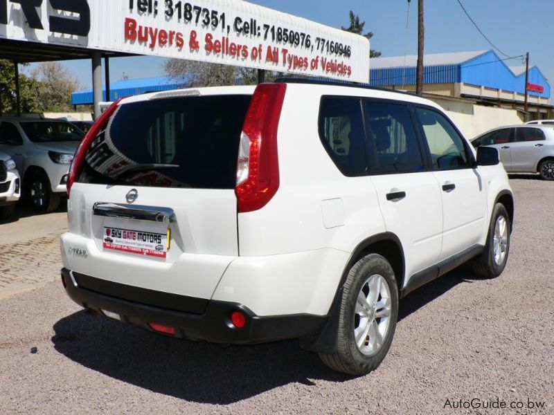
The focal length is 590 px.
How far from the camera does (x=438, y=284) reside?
595 centimetres

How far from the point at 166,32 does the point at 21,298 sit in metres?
8.58

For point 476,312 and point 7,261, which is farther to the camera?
point 7,261

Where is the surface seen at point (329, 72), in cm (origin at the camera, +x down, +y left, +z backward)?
(-429, -166, -1881)

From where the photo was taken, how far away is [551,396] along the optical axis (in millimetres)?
3426

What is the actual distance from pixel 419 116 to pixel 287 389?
2.35m

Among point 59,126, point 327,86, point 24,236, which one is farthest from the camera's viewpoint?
point 59,126

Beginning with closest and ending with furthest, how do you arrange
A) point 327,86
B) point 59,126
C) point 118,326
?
point 327,86 < point 118,326 < point 59,126

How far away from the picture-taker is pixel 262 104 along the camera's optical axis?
10.4 ft

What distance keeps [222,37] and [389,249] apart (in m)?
11.4

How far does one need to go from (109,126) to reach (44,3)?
7893 millimetres

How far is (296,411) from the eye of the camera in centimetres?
329

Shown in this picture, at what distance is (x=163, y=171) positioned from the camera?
3.30m

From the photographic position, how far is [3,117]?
12.1 meters

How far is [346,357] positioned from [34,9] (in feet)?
30.5

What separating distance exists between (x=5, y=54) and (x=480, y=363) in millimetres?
17542

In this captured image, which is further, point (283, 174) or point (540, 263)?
point (540, 263)

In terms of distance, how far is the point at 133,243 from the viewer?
338 cm

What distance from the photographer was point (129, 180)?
346 centimetres

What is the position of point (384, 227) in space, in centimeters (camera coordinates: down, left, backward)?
(13, -68, -372)

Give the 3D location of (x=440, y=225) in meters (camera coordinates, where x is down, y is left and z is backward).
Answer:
(0.14, -1.25, -4.52)

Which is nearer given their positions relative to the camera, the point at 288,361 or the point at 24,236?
the point at 288,361

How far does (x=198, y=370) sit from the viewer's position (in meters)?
3.89
